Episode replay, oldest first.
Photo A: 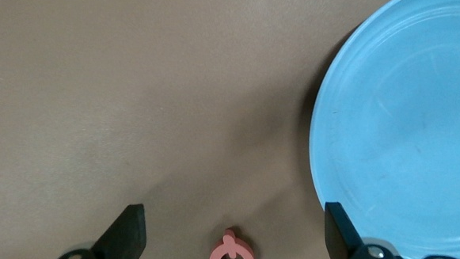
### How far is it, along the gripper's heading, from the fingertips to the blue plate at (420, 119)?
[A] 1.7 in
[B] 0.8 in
A

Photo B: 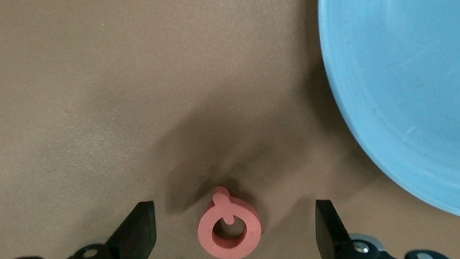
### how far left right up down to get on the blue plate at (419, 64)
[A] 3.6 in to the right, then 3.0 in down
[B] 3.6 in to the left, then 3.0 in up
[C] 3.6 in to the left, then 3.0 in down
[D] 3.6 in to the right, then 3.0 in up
D

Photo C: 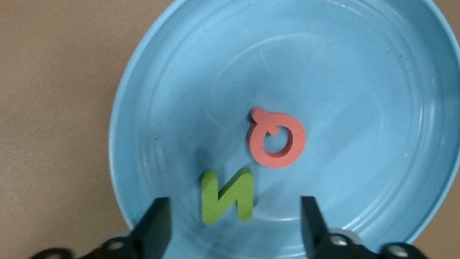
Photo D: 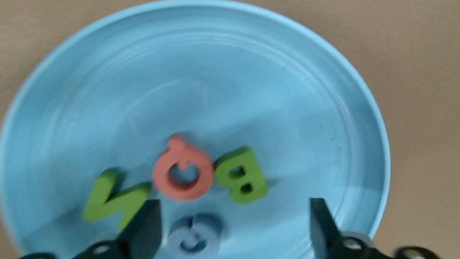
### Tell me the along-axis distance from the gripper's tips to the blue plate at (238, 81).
0.3 in

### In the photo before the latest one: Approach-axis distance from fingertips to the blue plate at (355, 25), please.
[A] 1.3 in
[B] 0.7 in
B

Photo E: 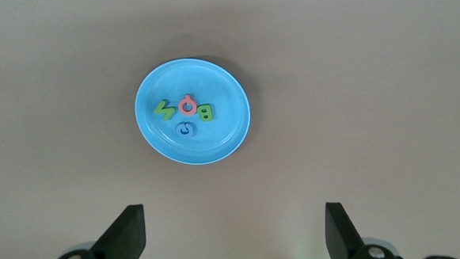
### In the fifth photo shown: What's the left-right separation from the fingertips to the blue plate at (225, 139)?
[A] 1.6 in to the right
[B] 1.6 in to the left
B

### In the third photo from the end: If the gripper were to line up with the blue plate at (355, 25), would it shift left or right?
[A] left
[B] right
B

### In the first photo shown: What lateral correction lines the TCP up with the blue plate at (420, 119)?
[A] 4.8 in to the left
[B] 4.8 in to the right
B

